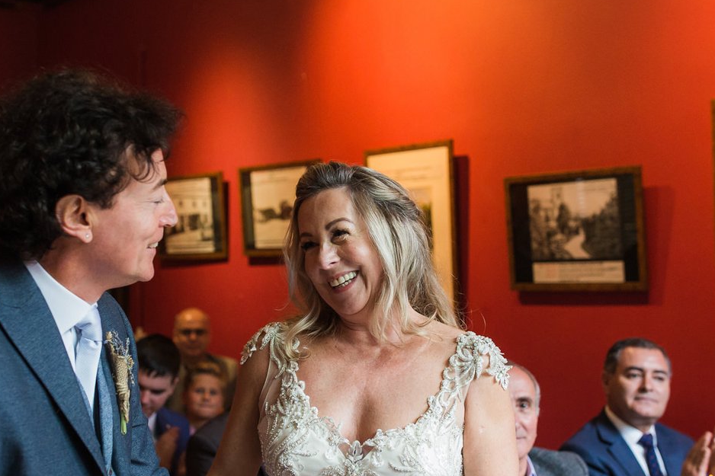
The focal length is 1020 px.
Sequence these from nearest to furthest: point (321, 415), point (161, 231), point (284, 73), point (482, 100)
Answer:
point (161, 231) → point (321, 415) → point (482, 100) → point (284, 73)

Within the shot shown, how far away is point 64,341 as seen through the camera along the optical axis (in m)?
1.85

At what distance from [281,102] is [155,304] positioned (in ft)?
6.52

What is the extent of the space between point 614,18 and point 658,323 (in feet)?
4.68

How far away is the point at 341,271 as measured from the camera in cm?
241

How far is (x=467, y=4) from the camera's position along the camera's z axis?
537cm

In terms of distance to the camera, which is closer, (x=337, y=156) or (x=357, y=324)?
(x=357, y=324)

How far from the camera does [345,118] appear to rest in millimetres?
6110

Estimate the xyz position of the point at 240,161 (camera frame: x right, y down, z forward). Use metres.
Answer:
(-0.79, -0.52, 6.82)

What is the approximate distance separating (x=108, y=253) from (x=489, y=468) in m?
1.00

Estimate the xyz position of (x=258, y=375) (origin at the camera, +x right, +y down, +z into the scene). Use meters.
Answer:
(-0.25, 0.34, 2.52)

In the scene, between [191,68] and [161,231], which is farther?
[191,68]

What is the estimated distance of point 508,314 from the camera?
5188mm

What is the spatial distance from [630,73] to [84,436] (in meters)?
3.62

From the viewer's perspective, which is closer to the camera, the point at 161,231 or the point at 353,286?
the point at 161,231

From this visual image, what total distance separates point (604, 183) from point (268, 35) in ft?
9.11

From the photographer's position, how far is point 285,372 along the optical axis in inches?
96.7

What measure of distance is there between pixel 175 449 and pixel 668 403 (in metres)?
2.22

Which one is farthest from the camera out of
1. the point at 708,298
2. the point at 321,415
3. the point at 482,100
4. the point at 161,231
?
the point at 482,100

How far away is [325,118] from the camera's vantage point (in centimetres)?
624

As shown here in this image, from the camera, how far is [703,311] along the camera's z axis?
4469 millimetres

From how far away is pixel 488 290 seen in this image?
5.28 meters

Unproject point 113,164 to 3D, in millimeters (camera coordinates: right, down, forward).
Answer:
(-435, -130, 1802)
